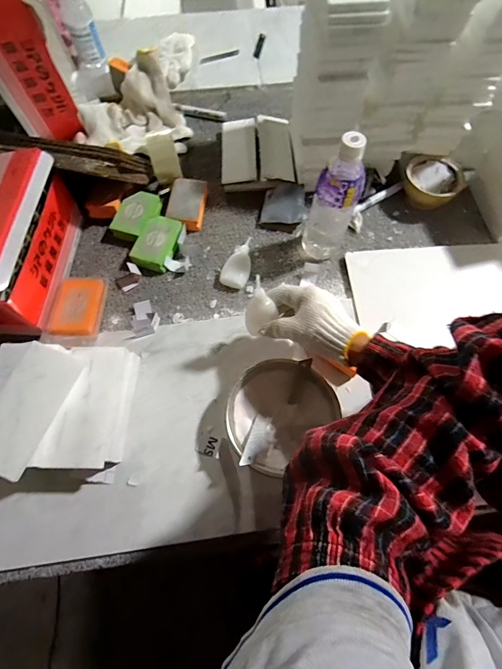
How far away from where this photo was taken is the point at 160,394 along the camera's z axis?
0.490 metres

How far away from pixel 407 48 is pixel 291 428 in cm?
52.4

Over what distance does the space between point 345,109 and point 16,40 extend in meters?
0.525

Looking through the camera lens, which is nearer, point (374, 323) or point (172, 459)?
point (172, 459)

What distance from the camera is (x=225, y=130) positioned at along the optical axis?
685 millimetres

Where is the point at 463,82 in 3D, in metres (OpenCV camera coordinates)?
(0.318, -0.378, 0.505)

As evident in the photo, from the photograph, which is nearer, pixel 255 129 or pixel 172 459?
pixel 172 459

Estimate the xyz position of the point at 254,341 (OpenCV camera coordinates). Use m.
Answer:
(0.005, 0.011, 0.514)

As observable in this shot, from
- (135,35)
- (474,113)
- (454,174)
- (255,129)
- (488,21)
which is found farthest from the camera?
(135,35)

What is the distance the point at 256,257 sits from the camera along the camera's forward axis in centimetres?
59.8

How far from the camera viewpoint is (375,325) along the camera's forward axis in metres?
0.528

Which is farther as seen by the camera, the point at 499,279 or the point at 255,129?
the point at 255,129

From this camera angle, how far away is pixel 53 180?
1.743ft

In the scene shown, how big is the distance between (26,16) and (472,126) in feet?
2.368

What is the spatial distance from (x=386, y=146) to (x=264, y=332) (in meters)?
0.417

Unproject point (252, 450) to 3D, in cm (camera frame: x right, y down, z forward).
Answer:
(0.2, 14.6, 42.4)

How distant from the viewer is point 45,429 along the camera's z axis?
0.402 meters

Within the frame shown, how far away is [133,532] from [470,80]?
0.799 m

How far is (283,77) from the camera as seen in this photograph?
30.38 inches

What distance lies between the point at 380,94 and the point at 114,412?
601mm

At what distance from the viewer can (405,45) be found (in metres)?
0.439

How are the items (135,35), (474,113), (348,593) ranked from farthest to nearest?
(135,35) → (474,113) → (348,593)

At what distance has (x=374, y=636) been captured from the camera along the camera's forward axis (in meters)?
0.154
